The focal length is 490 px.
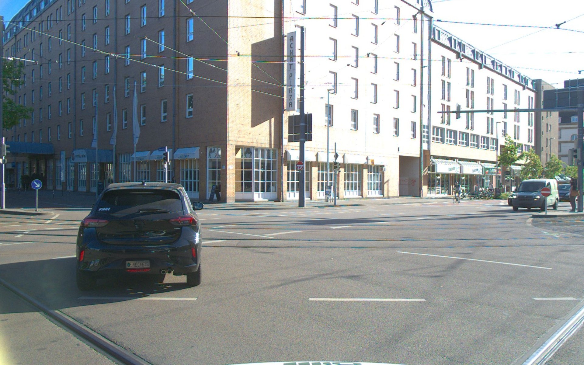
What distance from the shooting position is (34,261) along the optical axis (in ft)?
31.8

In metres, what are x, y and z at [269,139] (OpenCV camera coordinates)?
(-2.08, -2.85, 36.76)

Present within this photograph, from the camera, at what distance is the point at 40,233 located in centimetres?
1484

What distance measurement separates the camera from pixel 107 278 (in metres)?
6.11

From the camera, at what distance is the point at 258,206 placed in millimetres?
31757

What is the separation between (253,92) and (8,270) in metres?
27.9

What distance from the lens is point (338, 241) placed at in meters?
12.4

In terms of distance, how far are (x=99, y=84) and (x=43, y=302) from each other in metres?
48.9

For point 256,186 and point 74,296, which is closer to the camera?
point 74,296

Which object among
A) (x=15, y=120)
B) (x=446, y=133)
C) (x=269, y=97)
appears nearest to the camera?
(x=15, y=120)

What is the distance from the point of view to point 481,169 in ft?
224

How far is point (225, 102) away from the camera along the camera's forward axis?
3377 cm

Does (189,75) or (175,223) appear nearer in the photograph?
(175,223)

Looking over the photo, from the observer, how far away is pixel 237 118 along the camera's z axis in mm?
34243

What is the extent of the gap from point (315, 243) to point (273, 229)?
3.76 metres

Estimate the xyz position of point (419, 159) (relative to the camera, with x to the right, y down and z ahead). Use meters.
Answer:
(13.90, -2.12, 55.53)

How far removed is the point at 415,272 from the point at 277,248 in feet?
12.9

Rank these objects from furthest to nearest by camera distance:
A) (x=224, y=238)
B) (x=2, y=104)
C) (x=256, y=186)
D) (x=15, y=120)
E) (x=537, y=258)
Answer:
(x=256, y=186)
(x=15, y=120)
(x=2, y=104)
(x=224, y=238)
(x=537, y=258)

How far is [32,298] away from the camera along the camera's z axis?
6.54m

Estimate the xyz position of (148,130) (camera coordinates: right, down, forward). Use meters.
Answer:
(-12.71, -4.02, 42.25)

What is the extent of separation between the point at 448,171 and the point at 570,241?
49057mm

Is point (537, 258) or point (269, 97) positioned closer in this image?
point (537, 258)

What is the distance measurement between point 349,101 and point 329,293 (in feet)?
128
